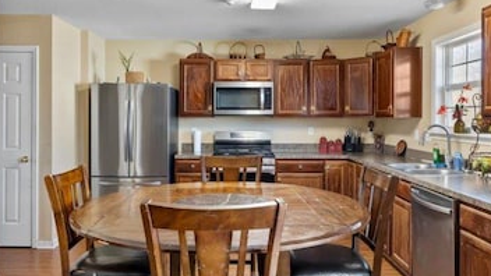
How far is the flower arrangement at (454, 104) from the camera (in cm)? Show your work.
Opposite edges: (464, 82), (464, 132)
True size: about 40.3 cm
Size in pixels = 132 - 82 = 50 px
Focal length: about 490 px
Distance from the camera = focal length * true size / size in pixels = 490 * 40.3 / 50 = 394.9 cm
